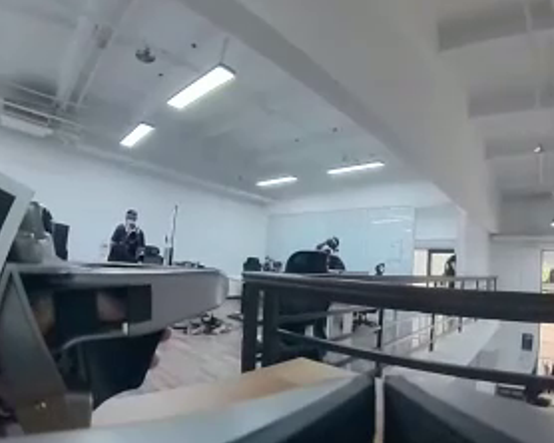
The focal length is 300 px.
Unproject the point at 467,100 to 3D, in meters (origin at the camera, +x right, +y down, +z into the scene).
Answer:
(2.656, -1.829, 3.594)

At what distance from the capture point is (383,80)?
2.06 meters

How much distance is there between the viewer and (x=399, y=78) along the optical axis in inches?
88.43

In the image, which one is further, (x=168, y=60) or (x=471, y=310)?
(x=168, y=60)

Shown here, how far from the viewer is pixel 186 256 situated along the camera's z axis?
6.32m

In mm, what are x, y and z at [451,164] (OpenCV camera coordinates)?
(2068, -723, 3174)

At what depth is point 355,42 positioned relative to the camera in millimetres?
1805

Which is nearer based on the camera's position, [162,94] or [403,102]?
[403,102]

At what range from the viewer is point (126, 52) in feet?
12.81

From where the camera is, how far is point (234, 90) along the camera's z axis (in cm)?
454.0

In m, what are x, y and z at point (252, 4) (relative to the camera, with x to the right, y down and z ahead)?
(-0.168, -0.992, 1.269)

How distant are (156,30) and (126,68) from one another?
112.0 centimetres

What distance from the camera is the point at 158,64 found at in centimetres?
412.8

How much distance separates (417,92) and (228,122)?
378.7 cm

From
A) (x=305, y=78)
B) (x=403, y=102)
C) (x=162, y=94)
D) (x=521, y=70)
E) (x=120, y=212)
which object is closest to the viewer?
(x=305, y=78)

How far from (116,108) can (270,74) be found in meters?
3.31

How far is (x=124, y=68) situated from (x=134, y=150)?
2.13 metres

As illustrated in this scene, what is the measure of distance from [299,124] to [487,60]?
325.4 cm

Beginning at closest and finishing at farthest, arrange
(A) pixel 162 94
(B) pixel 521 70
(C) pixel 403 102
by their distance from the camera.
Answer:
(C) pixel 403 102
(B) pixel 521 70
(A) pixel 162 94

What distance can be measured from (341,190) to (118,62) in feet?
13.88

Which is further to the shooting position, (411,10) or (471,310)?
(411,10)

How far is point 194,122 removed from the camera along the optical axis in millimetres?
5764

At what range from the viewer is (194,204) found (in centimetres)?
656.8
